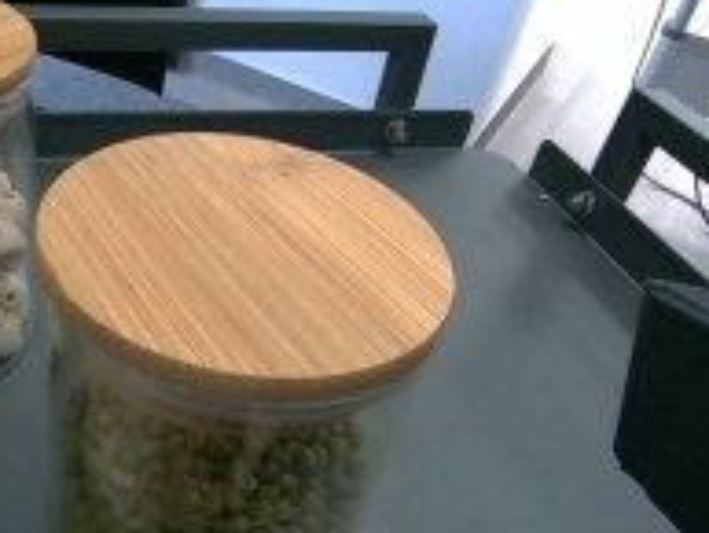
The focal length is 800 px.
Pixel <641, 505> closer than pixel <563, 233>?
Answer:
yes
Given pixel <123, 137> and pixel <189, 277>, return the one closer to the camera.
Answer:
pixel <189, 277>
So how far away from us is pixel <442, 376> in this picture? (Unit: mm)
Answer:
242
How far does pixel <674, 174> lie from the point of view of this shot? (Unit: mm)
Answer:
2024
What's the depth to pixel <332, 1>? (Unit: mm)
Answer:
1712
